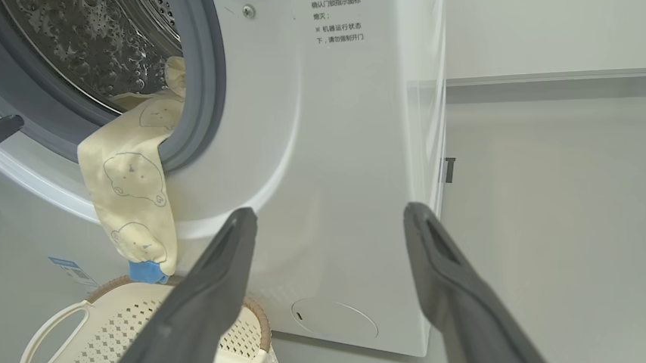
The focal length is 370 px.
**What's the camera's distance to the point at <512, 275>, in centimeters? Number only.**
56.3

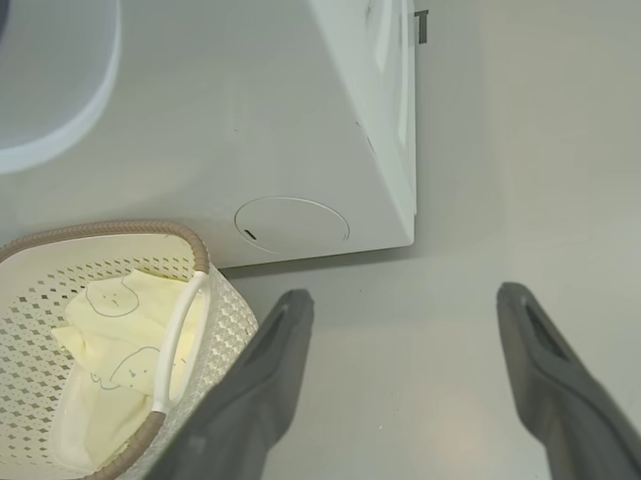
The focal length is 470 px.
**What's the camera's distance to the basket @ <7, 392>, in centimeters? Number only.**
54.2

